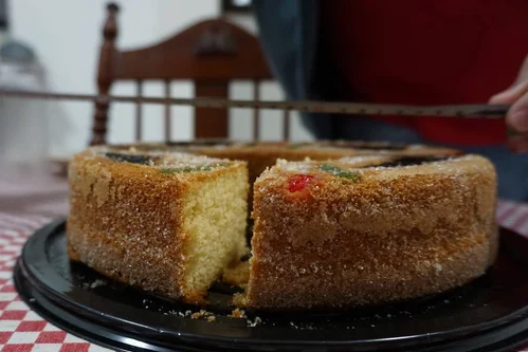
What size is the green candied fruit near column 193, row 168 along its longest edge, in centimetres? Roughly is fine. Leave out the unit.
=> 4
I want to know how far the green candied fruit near column 193, row 168 is from the camera. (in centimetres) Roughly is fine. Leave out the unit.
=> 49
I'm trying to figure out if the rosca de reyes cake near column 370, row 230 or the dark candied fruit near column 413, row 161 is closer to the camera. Which?
=> rosca de reyes cake
